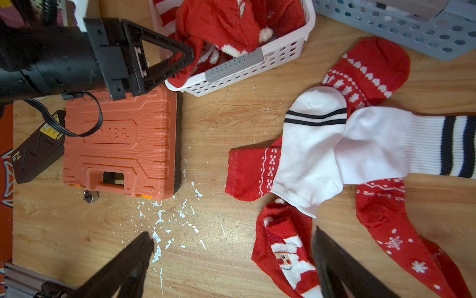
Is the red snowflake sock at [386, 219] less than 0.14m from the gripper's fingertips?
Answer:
No
